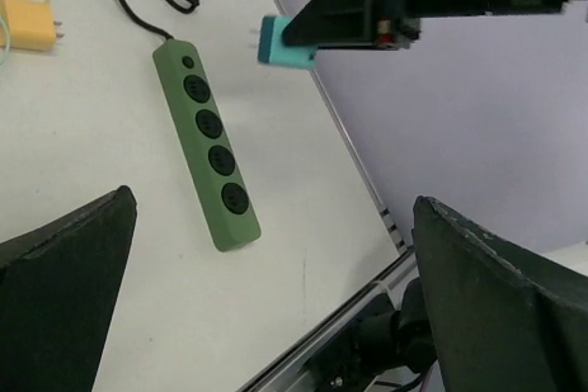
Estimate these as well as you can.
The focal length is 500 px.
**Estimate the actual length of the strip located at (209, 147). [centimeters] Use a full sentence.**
The real-world length of the strip located at (209, 147) comes to approximately 24.8 centimeters.

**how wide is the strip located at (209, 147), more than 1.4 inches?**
Yes.

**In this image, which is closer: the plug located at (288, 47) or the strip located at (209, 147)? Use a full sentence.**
Of the plug located at (288, 47) and the strip located at (209, 147), the camera is closer to the plug.

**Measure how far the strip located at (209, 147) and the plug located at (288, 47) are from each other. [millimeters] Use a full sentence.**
The distance of the strip located at (209, 147) from the plug located at (288, 47) is about 178 millimeters.

